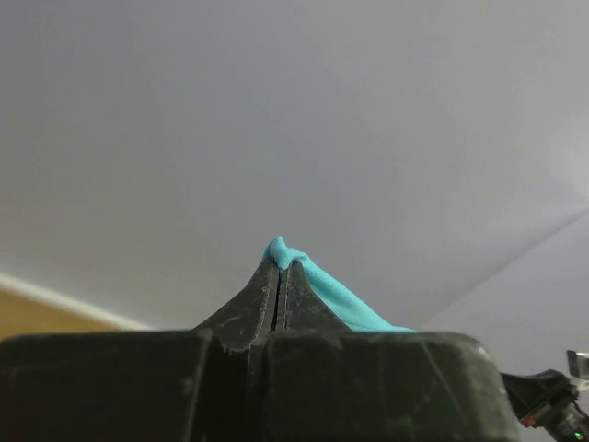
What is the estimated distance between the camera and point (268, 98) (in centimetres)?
50.9

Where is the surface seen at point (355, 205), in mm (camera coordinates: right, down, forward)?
(112, -39, 690)

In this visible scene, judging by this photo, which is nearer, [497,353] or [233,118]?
[233,118]

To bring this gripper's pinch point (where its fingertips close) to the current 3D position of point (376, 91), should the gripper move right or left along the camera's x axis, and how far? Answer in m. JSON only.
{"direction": "right", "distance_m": 0.129}

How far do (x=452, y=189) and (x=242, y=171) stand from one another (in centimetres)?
44.9

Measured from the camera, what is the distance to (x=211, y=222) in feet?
1.983

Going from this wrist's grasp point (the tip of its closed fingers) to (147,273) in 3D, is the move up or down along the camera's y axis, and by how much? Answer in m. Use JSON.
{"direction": "down", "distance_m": 0.065}

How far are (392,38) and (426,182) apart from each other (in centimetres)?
29.8

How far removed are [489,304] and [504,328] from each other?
72 mm

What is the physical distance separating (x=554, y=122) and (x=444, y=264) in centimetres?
39.2

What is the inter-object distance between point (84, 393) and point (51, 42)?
494 millimetres

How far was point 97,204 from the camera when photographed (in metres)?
0.521

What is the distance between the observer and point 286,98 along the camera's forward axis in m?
0.516

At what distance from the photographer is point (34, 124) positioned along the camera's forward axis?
1.426ft

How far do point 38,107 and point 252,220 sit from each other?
33.6cm

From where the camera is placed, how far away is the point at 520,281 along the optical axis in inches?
38.20

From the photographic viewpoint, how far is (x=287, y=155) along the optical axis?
0.574 meters

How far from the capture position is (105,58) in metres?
0.419

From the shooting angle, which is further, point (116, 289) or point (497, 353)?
point (497, 353)

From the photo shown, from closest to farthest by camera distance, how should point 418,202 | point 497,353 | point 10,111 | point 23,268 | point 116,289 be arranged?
point 10,111 < point 23,268 < point 116,289 < point 418,202 < point 497,353

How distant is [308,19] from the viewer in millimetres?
461

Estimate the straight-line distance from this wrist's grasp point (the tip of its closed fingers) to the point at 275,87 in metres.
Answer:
0.410

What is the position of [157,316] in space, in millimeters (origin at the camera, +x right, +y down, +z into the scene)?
(-269, 174, 693)

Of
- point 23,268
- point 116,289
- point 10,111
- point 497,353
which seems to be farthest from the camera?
point 497,353

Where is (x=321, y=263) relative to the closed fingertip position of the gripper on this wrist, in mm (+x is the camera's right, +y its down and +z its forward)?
(57, 63, 610)

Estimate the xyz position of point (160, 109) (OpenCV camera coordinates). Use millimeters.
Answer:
(-180, -154, 472)
